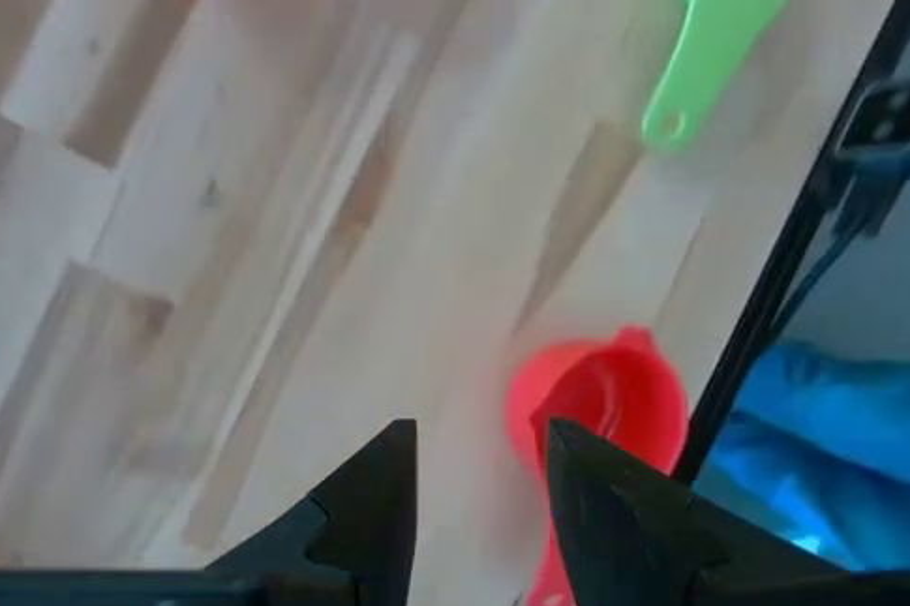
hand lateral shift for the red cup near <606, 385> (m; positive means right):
0.07
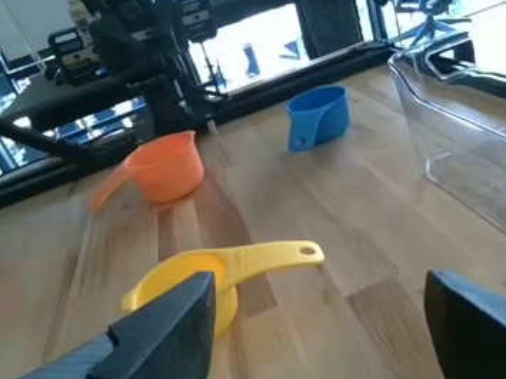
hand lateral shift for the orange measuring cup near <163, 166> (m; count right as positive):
-0.14
